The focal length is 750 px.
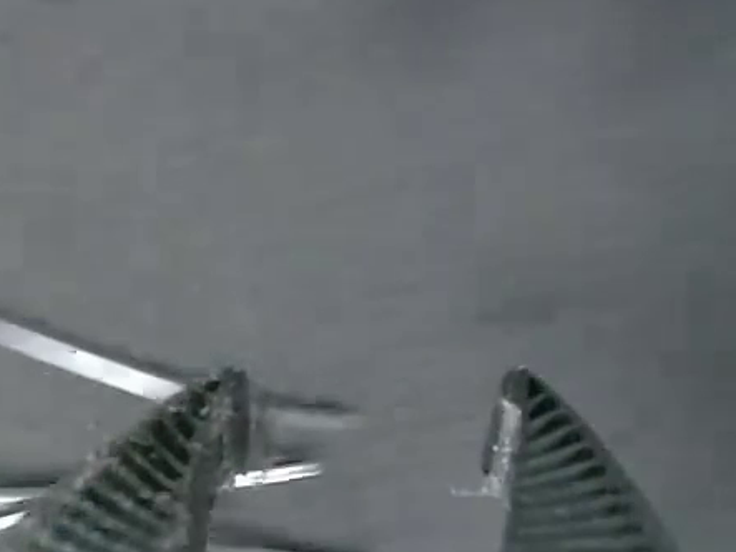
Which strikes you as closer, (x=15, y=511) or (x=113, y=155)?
(x=113, y=155)

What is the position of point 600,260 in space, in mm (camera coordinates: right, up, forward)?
(56, 4, 189)

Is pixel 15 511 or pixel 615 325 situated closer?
pixel 615 325

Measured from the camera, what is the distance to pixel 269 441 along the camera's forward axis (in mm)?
214

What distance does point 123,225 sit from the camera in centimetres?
18.3

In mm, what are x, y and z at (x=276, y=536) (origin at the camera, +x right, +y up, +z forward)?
(-28, -81, 231)

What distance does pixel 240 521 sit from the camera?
0.228 m

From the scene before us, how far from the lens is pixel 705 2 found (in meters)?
0.162

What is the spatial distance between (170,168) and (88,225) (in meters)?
0.027

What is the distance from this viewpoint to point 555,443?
10.6 cm

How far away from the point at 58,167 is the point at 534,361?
129mm

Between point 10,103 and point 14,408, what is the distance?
0.089m

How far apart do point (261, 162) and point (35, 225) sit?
2.36 inches

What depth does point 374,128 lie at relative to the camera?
0.173 metres

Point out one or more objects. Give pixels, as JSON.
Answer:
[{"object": "thin cable", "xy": [34, 340]}]

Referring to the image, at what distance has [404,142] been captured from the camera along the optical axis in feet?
0.573

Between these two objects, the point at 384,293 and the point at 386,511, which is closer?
the point at 384,293

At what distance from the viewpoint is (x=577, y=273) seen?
0.190 meters
